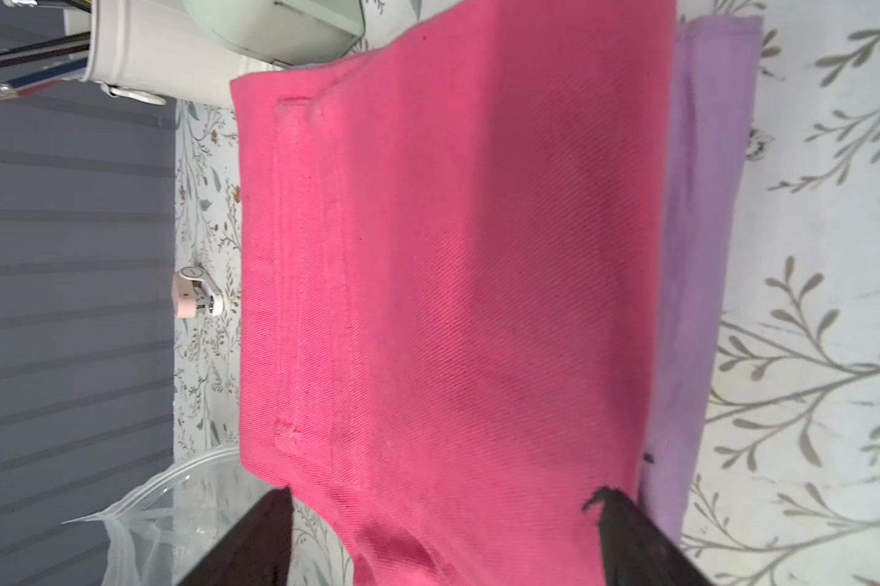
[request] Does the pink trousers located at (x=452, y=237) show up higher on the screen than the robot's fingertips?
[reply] yes
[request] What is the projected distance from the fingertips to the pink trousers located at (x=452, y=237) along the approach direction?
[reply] 0.080 metres
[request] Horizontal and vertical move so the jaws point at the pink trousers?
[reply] right: 0.000 metres, up: 0.033 metres
